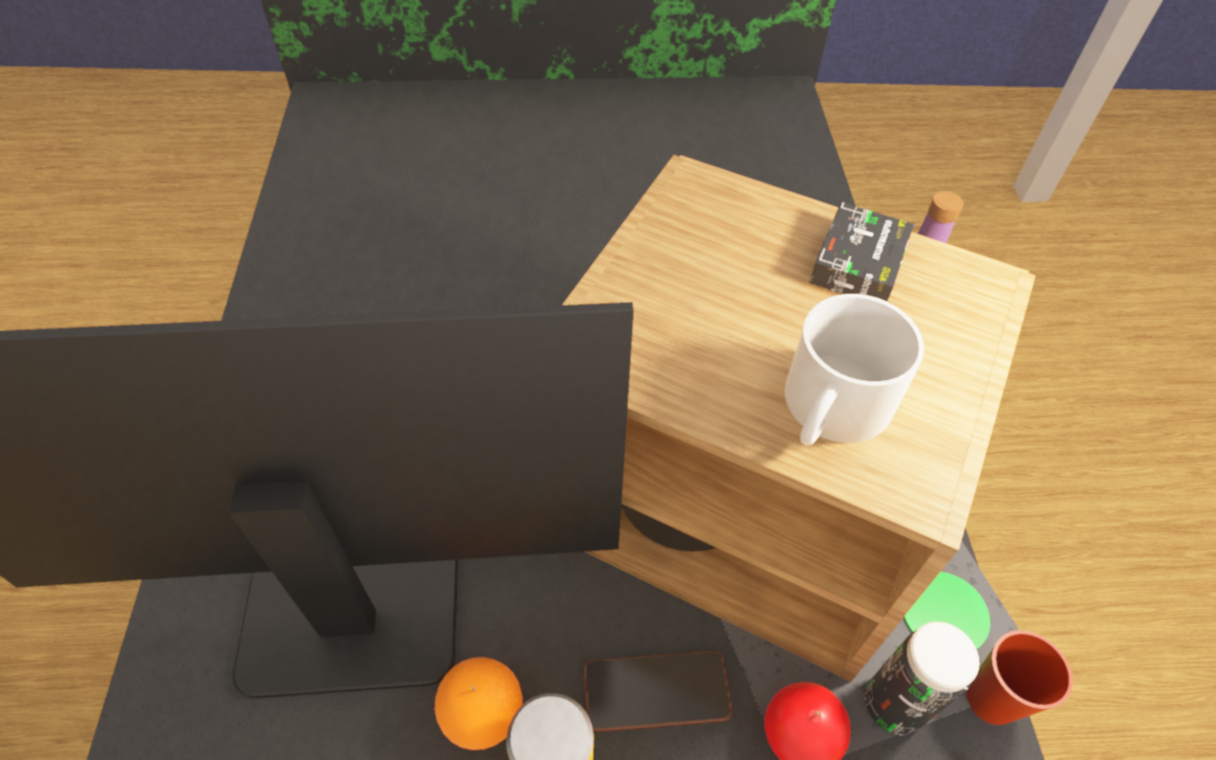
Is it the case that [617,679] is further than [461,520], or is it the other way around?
[617,679]

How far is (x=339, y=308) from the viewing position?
1.138m

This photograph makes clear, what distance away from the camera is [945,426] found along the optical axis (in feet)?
2.179

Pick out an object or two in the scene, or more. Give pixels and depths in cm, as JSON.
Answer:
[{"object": "monitor", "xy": [316, 468], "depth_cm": 64.6}, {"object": "phone", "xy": [656, 691], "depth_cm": 82.8}]

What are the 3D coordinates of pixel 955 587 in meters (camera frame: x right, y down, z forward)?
(0.378, 0.226, 0.903)

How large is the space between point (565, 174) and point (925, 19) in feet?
6.800

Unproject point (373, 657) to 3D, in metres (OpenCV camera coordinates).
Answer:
(-0.238, 0.282, 0.842)

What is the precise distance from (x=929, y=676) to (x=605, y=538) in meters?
0.303

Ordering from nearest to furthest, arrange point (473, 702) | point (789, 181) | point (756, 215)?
point (473, 702)
point (756, 215)
point (789, 181)

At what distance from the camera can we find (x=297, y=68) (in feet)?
4.703

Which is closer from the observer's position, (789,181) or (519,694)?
(519,694)

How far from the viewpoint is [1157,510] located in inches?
77.34

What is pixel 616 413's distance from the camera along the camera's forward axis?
24.31 inches

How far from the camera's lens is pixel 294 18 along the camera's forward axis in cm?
136.1

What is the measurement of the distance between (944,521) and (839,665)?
0.294m

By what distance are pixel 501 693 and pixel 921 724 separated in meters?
0.395

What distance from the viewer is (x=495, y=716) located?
755 mm

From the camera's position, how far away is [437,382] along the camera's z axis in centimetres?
57.0
